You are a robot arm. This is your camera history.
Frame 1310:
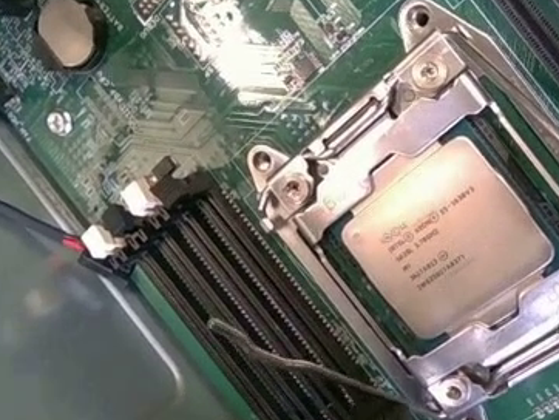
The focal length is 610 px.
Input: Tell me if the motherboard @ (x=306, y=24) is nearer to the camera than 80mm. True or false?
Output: False
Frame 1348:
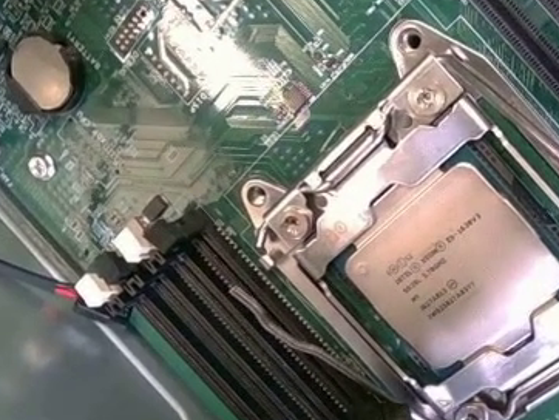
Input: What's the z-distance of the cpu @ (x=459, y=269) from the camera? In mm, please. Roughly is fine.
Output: 145mm
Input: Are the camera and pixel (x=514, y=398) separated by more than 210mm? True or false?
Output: False
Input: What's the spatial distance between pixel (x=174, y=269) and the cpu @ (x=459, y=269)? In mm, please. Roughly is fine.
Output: 81mm
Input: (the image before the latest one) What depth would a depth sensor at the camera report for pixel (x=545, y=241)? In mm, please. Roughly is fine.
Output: 142mm
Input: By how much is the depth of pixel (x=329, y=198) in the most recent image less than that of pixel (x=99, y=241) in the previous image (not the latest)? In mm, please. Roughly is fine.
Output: 25mm
